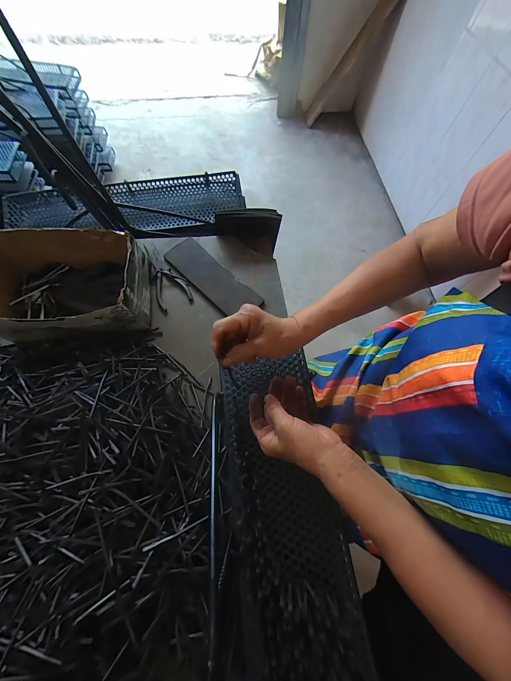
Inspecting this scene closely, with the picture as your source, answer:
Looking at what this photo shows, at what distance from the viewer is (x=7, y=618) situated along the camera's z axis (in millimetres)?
291

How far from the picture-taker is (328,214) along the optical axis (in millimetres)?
1452

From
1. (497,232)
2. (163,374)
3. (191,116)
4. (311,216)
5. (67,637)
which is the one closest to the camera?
(497,232)

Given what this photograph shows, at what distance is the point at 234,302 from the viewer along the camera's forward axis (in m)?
0.532

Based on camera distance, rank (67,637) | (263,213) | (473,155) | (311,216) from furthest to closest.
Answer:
(311,216) → (473,155) → (263,213) → (67,637)

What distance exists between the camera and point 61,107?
116.4 centimetres

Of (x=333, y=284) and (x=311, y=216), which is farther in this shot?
(x=311, y=216)

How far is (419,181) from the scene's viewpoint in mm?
1147

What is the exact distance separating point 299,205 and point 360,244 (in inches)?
17.31

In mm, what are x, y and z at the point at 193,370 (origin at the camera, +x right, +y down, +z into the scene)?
(-123, 59, 490)

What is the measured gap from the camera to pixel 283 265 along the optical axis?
127.6cm

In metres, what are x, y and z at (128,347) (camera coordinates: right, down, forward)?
(-0.239, 0.013, 0.468)

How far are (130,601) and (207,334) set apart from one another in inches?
15.86

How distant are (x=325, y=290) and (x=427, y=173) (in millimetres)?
652

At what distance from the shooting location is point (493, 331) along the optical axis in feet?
0.658

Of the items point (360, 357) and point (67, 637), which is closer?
point (67, 637)

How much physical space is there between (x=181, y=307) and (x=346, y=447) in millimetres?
414

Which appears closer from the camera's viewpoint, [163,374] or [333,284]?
[163,374]

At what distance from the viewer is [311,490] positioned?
34.6cm

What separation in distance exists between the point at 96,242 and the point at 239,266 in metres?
0.289

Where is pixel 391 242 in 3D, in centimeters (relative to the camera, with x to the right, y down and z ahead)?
(72.3, -52.1, 131.7)

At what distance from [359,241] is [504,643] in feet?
4.669

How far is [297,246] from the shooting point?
1338mm
